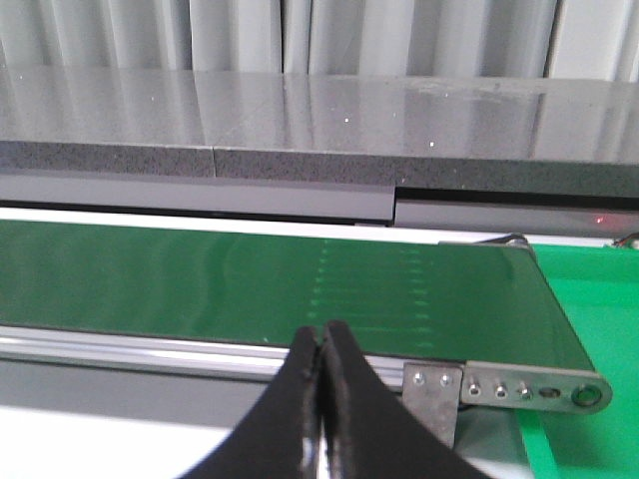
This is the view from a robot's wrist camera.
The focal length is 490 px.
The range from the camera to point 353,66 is 44 inches.
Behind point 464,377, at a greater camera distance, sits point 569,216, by 12 inches.
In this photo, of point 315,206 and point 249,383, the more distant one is point 315,206.
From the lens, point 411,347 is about 12 inches away.
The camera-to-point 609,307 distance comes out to 18 inches.
